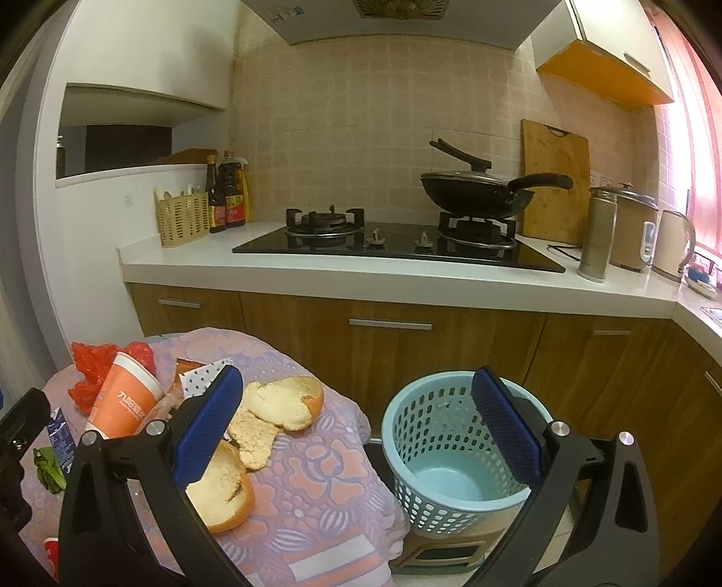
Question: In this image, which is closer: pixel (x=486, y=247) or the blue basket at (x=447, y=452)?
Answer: It's the blue basket at (x=447, y=452).

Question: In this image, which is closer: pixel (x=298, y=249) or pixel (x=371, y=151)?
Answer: It's pixel (x=298, y=249).

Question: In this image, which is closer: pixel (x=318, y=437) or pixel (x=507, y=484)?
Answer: It's pixel (x=318, y=437).

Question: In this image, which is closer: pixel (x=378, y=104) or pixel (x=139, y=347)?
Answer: It's pixel (x=139, y=347).

